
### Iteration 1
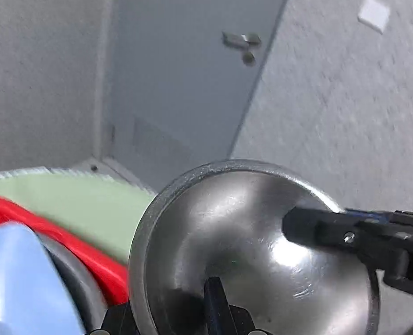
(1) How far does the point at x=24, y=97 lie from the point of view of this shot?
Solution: That's 41.4 inches.
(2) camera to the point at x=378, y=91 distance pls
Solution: Roughly 25.4 inches.
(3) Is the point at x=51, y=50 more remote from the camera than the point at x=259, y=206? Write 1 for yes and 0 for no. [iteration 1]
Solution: 1
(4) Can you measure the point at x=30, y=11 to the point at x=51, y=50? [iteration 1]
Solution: It's about 9.5 inches.

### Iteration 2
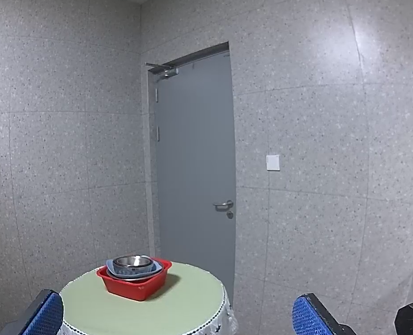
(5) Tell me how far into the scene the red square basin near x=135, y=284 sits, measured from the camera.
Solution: That's 31.1 inches.
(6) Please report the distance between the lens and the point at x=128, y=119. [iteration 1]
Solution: About 56.7 inches.
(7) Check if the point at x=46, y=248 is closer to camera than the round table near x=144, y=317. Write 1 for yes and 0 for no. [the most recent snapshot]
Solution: 0
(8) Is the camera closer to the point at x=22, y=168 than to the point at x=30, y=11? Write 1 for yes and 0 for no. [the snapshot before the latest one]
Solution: 0
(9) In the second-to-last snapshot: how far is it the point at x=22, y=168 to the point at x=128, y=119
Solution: My estimate is 25.2 inches.
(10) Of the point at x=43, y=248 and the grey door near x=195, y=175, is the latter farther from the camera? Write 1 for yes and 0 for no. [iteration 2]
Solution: 1
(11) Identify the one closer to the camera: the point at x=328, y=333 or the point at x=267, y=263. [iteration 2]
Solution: The point at x=328, y=333, I think.
